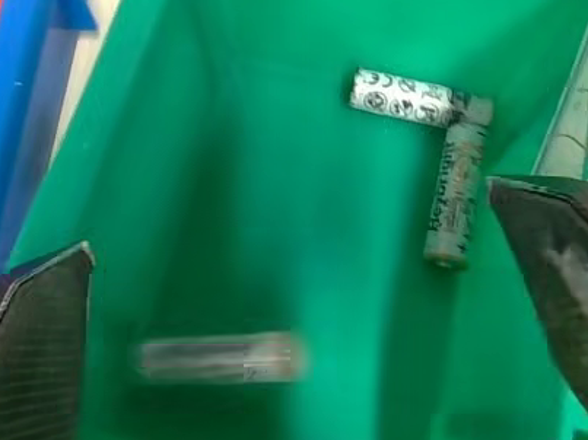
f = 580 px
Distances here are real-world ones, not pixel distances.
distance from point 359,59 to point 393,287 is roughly 83mm
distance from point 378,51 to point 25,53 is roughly 118mm
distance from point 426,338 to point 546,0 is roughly 111mm
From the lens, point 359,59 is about 212mm away.
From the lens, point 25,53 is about 149mm away.
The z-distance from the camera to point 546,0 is 165mm.
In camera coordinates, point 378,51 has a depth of 206mm.
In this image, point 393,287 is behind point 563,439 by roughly 90mm.
